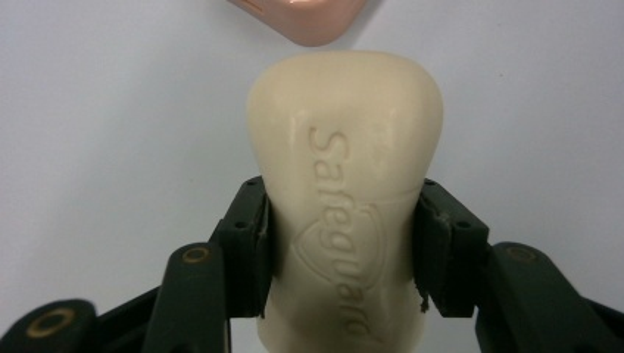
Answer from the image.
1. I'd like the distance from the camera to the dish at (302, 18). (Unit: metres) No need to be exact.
Its depth is about 0.14 metres.
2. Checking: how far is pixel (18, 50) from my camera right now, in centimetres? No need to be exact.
Pixel (18, 50) sits about 19 centimetres away.
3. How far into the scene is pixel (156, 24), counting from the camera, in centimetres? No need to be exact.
I'd estimate 18 centimetres.
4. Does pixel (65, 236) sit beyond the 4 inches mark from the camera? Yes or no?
yes
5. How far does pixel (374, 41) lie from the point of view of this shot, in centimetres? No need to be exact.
I'd estimate 17 centimetres.
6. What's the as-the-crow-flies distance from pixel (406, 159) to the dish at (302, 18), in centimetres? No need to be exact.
I'd say 10 centimetres.
